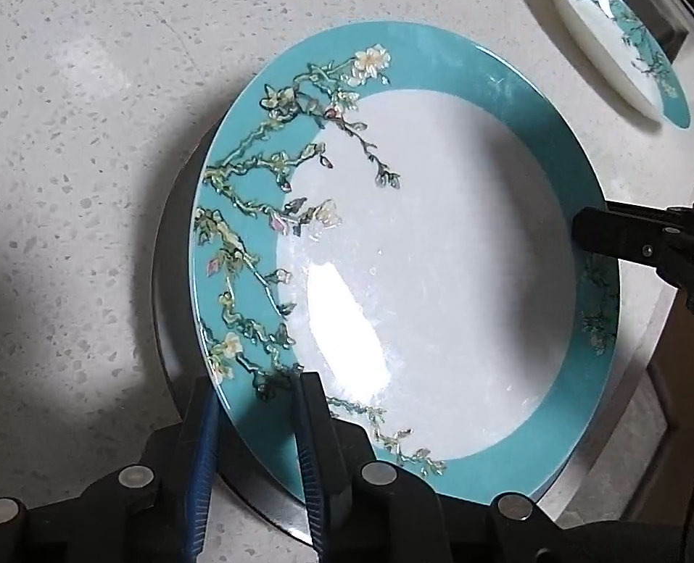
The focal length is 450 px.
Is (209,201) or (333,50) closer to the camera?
(209,201)

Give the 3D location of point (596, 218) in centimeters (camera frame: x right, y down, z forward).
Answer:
(11.1, -2.7, 17.5)

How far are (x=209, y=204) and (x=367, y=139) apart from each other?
0.066 m

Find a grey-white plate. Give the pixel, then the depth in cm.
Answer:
(171, 275), 13.7 cm

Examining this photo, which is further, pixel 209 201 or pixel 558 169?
pixel 558 169

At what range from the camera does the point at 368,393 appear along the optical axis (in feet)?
0.452

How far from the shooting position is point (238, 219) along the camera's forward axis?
12.7 cm

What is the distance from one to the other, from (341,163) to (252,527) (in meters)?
0.126

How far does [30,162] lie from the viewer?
13.1 cm

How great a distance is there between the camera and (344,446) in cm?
8.9

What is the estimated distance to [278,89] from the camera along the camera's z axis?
0.141 metres

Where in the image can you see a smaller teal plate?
(617,28)

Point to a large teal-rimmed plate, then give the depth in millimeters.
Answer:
(415, 261), 158 millimeters

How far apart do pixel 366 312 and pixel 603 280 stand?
0.119 m

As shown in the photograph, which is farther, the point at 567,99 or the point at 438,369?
the point at 567,99

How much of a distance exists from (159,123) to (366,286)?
99 mm

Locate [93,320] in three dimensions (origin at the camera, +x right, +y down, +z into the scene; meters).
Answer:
(-0.080, 0.013, 0.128)

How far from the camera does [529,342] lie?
0.570 ft

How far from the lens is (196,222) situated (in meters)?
0.119

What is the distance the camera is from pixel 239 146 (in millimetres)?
131
